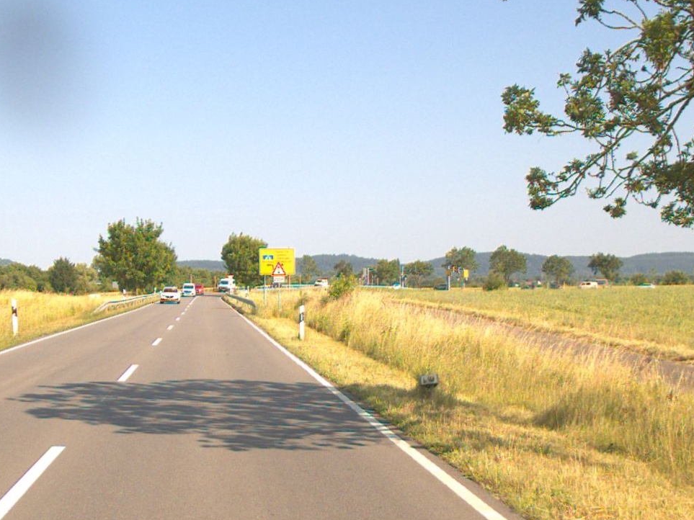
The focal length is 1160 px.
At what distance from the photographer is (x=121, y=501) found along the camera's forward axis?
828 cm

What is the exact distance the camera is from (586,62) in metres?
12.6

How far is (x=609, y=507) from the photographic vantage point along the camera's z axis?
825 cm

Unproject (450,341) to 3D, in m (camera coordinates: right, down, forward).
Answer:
(2.25, 1.71, 25.88)

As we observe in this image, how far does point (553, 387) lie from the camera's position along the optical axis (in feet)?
59.5

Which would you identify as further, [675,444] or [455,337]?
[455,337]

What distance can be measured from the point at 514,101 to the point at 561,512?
14.1ft

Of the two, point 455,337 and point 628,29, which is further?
point 455,337

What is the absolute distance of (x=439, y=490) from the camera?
910cm

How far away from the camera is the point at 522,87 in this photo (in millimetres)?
11016

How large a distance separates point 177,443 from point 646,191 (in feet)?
20.2

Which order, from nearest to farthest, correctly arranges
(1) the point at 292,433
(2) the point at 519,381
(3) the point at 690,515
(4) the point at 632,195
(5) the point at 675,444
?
(3) the point at 690,515, (5) the point at 675,444, (1) the point at 292,433, (4) the point at 632,195, (2) the point at 519,381

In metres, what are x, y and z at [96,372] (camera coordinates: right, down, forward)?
(-4.50, 1.95, 20.67)

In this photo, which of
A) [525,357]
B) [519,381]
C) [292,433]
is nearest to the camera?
[292,433]

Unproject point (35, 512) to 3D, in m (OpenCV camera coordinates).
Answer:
(-2.14, 1.66, 7.84)

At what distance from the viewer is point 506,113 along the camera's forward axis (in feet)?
36.1

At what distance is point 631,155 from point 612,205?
577mm

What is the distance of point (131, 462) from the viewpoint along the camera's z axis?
10.2 metres

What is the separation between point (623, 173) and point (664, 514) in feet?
19.1

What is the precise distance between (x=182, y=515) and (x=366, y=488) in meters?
1.83

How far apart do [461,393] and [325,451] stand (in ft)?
26.4

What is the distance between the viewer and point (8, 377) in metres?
19.6

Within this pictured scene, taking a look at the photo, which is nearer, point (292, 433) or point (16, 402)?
point (292, 433)
